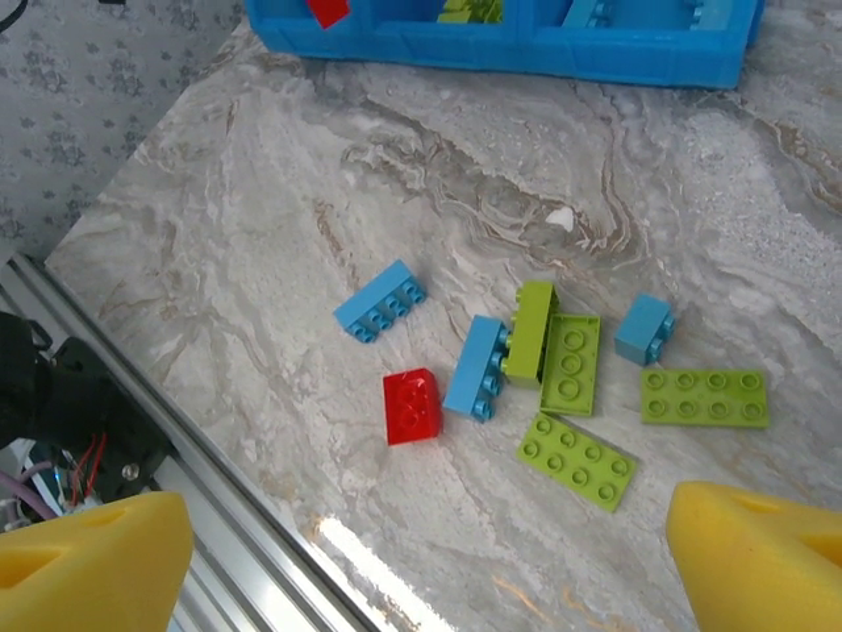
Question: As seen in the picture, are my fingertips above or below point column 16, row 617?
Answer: In the picture, the fingertips are above point column 16, row 617.

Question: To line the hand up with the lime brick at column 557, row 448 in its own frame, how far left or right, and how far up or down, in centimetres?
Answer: The alignment correction needed for the lime brick at column 557, row 448 in gripper coordinates is 8.0 centimetres right and 13.1 centimetres down.

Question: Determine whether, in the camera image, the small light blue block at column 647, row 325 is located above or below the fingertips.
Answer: In the camera image, the small light blue block at column 647, row 325 is above the fingertips.

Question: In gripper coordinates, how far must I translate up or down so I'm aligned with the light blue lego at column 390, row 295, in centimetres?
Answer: The up/down offset of the light blue lego at column 390, row 295 from the tool axis, in the gripper's own frame, is 7.2 centimetres down.

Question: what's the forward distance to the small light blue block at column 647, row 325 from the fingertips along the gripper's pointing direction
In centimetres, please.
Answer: I'd say 19.3 centimetres.

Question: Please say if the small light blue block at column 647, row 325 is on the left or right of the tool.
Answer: Right.

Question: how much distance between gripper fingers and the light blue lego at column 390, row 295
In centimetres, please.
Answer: My estimate: 28.2 centimetres.

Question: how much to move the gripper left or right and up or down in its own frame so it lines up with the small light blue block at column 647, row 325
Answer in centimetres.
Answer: It's 12.9 centimetres right and 5.8 centimetres down in the gripper's frame.

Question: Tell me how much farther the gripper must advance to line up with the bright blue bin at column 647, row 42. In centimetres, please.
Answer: Still 31.6 centimetres.

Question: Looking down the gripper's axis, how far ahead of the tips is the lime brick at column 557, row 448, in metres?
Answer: That'd be 0.175 metres.

